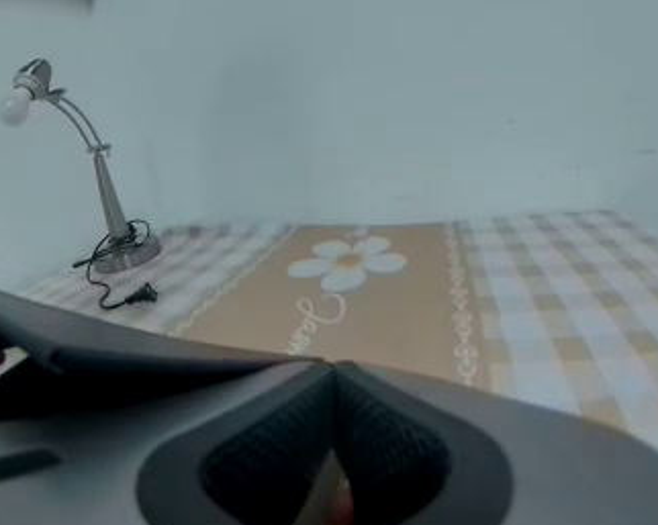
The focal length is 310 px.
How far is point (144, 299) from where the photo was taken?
0.425 meters

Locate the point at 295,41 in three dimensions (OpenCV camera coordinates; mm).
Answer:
(-67, -424, 497)

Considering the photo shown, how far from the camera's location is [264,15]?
486 millimetres

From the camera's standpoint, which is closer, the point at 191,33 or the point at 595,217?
the point at 595,217

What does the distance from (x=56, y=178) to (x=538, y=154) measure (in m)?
1.089

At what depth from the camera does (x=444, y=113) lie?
0.485 metres

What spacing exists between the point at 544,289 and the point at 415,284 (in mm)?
152

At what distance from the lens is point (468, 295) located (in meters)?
0.335

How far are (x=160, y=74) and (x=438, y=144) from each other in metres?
0.666

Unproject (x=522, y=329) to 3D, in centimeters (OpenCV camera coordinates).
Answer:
(18.1, 6.9, 26.6)

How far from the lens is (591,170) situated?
449 millimetres

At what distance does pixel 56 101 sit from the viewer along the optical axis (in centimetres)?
36.6

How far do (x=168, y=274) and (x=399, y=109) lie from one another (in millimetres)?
513

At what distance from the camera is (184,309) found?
398 mm

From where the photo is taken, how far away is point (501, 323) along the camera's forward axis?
28.0cm

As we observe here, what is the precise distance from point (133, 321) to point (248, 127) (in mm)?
440

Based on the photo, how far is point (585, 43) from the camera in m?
0.356

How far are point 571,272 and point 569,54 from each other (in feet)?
1.289

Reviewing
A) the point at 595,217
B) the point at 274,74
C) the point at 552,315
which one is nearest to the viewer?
the point at 552,315

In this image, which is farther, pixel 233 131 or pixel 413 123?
pixel 233 131

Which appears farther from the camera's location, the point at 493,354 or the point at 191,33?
the point at 191,33

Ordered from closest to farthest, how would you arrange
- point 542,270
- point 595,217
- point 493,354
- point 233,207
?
point 493,354
point 542,270
point 595,217
point 233,207

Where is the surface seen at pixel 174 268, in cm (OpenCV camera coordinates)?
(-28.5, 1.7, 53.9)
